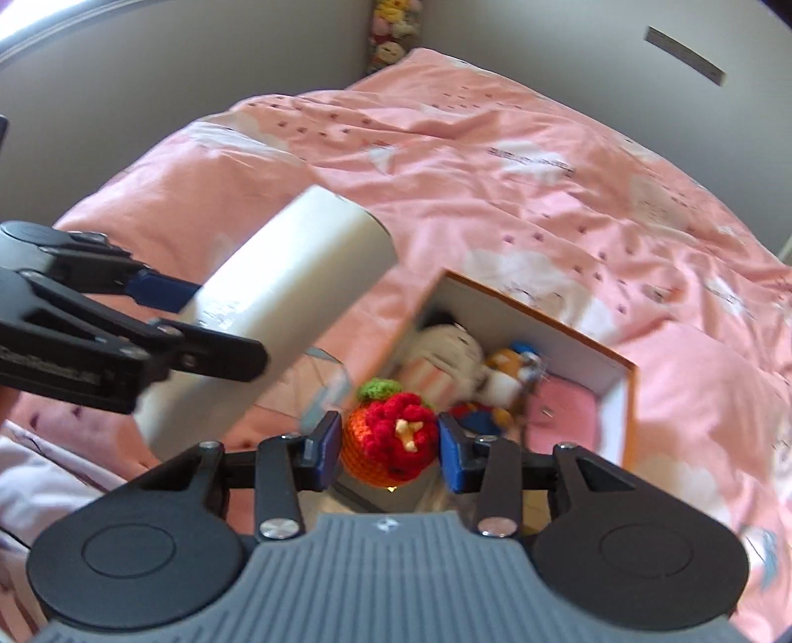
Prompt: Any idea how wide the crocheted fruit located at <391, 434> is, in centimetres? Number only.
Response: 3.7

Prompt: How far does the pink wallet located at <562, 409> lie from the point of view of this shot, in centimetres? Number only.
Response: 32.9

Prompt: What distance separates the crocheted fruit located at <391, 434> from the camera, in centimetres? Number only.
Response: 12.9

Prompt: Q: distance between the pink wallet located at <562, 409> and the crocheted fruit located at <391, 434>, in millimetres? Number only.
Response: 263

